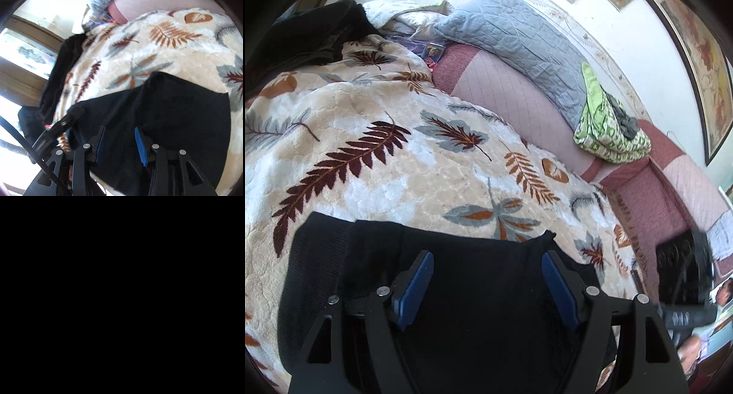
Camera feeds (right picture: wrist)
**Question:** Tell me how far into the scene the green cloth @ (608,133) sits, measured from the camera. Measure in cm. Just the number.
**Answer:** 50.8

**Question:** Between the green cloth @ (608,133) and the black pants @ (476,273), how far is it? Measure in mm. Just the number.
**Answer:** 624

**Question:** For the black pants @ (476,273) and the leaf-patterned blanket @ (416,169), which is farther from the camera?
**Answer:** leaf-patterned blanket

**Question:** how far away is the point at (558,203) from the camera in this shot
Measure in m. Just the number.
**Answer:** 0.399

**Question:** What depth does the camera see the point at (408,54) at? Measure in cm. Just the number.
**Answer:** 37.7

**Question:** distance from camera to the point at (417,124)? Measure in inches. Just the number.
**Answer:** 10.6

